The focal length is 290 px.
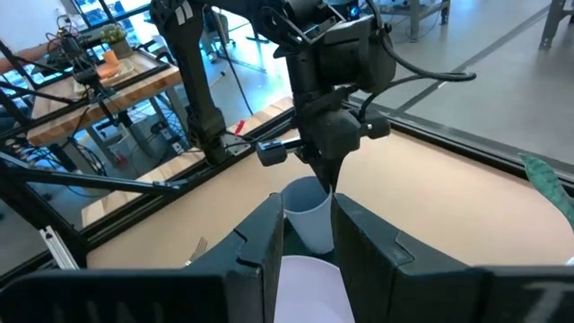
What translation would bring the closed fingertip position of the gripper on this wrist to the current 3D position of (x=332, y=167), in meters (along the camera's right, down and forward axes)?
(0.052, -0.008, 0.289)

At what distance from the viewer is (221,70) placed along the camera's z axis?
14.017 feet

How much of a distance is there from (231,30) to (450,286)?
569.5 cm

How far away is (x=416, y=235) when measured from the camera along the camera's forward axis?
1.580 ft

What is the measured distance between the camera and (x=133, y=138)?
263.8 cm

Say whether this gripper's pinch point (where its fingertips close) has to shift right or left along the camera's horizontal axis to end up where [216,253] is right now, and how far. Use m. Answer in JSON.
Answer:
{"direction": "left", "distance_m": 0.025}

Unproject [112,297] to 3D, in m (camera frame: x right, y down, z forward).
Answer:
(-0.020, 0.016, 0.034)

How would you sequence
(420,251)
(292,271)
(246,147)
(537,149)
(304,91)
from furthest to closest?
1. (537,149)
2. (246,147)
3. (292,271)
4. (304,91)
5. (420,251)

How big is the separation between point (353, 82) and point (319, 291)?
0.961 feet

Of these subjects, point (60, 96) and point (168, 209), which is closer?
point (168, 209)

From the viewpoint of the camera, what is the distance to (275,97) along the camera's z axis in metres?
3.12

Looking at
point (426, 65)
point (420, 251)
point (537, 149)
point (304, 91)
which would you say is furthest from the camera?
point (426, 65)

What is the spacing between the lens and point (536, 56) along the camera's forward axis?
8.055 feet

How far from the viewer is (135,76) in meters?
1.66

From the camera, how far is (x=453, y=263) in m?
0.06

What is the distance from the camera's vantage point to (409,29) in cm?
352.7

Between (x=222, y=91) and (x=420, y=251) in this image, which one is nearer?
(x=420, y=251)

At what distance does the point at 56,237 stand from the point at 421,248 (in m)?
0.72

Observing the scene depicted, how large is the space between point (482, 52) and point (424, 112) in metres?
1.15

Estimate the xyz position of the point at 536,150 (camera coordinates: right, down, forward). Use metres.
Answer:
(1.452, -0.052, 1.678)

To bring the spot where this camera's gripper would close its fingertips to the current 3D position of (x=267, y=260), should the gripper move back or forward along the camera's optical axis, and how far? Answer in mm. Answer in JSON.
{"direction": "back", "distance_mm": 46}

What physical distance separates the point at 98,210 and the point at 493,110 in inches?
93.96

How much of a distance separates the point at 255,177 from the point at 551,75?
8.680ft

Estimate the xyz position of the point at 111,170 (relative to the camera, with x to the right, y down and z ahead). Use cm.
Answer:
(-141.8, 8.8, 237.5)

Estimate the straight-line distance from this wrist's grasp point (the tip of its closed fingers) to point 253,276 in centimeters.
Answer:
6.0

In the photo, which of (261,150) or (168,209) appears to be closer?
(261,150)

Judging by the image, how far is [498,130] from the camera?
6.181 ft
